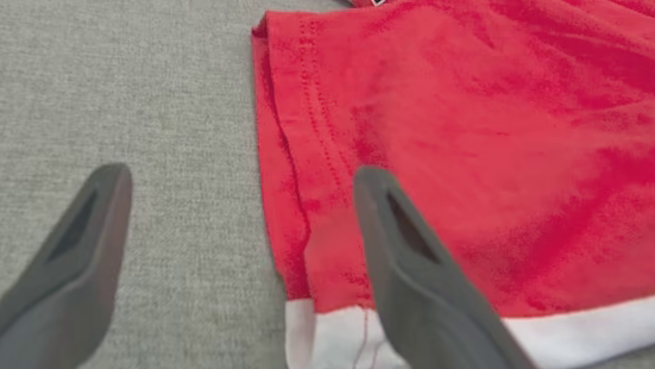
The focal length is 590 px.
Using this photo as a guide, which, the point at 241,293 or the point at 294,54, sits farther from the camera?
the point at 294,54

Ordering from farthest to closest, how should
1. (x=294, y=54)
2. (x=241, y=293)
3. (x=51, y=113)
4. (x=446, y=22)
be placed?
(x=446, y=22), (x=294, y=54), (x=51, y=113), (x=241, y=293)

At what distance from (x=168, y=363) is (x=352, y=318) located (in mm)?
45

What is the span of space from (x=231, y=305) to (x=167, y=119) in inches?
2.77

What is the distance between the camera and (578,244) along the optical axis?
18.5 centimetres

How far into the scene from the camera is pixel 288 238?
6.54 inches

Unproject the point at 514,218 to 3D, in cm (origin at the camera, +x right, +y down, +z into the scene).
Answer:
(5.4, 1.0, 17.8)

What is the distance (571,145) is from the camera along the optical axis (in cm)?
20.3

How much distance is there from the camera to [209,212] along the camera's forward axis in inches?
6.59

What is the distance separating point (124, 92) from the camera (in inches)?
7.50

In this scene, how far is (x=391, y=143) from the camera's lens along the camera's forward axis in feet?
0.629

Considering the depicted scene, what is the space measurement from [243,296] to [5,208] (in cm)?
6.9

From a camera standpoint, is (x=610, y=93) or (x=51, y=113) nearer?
(x=51, y=113)

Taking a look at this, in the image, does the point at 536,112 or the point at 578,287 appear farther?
the point at 536,112

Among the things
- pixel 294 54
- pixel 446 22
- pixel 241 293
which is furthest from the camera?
pixel 446 22

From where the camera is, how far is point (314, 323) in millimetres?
148

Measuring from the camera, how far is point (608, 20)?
0.893ft

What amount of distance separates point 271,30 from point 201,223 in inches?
3.48

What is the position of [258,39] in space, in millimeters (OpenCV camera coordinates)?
(-28, -58, 229)

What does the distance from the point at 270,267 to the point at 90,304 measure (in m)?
0.084

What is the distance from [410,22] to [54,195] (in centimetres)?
15.3

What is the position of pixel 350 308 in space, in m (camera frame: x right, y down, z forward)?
(0.005, 0.030, 0.142)

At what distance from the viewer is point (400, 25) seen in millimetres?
235
